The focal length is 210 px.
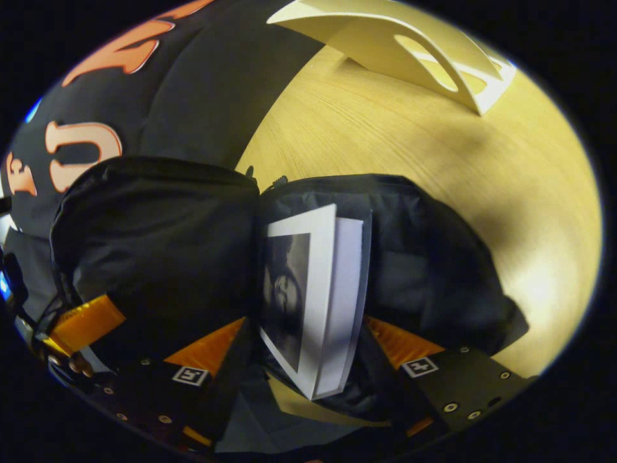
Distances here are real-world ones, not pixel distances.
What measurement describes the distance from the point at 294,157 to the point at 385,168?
7.48 inches

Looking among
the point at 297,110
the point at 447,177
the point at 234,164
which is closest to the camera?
the point at 447,177

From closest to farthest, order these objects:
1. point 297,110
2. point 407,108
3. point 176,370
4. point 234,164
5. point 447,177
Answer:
1. point 176,370
2. point 447,177
3. point 407,108
4. point 297,110
5. point 234,164

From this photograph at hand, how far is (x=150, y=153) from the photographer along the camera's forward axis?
41.6 centimetres

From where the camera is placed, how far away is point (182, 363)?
0.070 m

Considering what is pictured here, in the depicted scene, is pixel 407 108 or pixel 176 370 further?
pixel 407 108

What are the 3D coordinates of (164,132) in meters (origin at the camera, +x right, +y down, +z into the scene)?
(-0.367, -0.300, 0.388)

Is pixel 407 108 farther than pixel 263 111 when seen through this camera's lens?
No

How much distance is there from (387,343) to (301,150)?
0.324 m

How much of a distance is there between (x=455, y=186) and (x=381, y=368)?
15.8 centimetres

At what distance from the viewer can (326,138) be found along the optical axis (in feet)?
0.897

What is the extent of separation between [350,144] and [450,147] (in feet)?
0.423

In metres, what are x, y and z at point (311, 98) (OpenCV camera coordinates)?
(0.011, -0.282, 0.314)

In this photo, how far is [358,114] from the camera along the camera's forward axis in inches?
8.91

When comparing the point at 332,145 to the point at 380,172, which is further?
the point at 332,145

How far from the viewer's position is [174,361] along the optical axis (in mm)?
69

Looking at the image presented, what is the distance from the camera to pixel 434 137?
5.89 inches

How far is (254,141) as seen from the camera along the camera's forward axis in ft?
1.693

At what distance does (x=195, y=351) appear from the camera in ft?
0.283

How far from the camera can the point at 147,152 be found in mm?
406

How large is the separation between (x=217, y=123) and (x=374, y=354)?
60.7 centimetres

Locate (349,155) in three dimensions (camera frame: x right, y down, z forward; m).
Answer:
(0.051, -0.105, 0.238)

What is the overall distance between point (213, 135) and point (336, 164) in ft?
1.398
